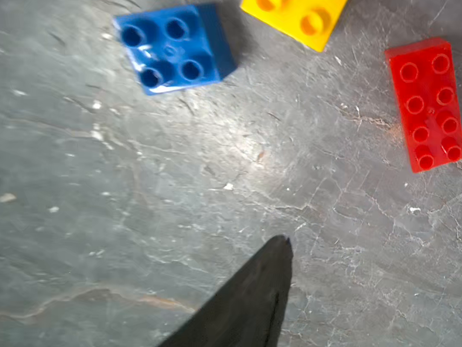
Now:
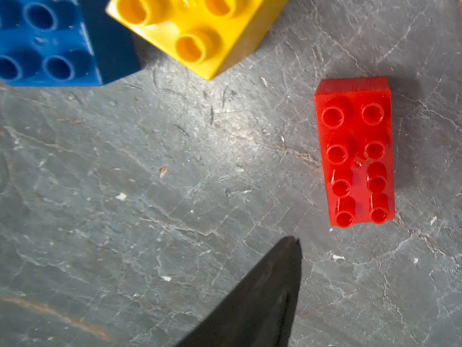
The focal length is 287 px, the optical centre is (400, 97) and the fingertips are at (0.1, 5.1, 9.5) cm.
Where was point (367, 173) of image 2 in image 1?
[440, 118]
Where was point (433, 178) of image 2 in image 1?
out of view
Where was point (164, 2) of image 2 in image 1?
out of view
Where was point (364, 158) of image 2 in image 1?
[437, 104]
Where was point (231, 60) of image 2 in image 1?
[332, 33]
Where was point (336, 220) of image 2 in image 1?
[420, 165]
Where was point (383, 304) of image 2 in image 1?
[457, 247]
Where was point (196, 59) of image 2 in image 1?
[314, 33]
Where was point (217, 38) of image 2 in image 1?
[326, 14]
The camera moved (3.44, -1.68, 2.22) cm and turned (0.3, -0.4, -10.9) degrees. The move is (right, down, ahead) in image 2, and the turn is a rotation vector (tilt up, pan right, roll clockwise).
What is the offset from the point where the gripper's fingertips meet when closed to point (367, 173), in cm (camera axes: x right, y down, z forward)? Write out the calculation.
Match in image 1: (440, 118)
Lens distortion: small
With the camera's turn undone = (440, 118) rotated by (-0.3, 0.4, 10.9) degrees = (437, 127)
Shift in x = 437 - 367 = 70 px
Pixels from centre = 437 - 400 = 37 px
Depth = (focal length × move right - pixels from centre × move ahead) / shift = (287 × 3.44 - 37 × 2.22) / 70 = (987.28 - 82.14) / 70 = 905.14 / 70 = 12.9 cm
Right of the camera ≈ -1.5 cm
Down from the camera ≈ 3.2 cm
From the fingertips = (right, down, depth) - fingertips = (-1.5, 3.2, 12.9) - (0.1, 5.1, 9.5) = (-1.6, -1.9, 3.4) cm
Between the fingers? no
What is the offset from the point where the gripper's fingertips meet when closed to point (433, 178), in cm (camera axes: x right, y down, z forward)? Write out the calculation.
Match in image 1: out of view, so can't triangulate
Depth ≈ 16.1 cm
Right of the camera ≈ 1.9 cm
Down from the camera ≈ 4.2 cm
From the fingertips = (right, down, depth) - fingertips = (1.9, 4.2, 16.1) - (0.1, 5.1, 9.5) = (1.8, -0.9, 6.6) cm
Between the fingers? no
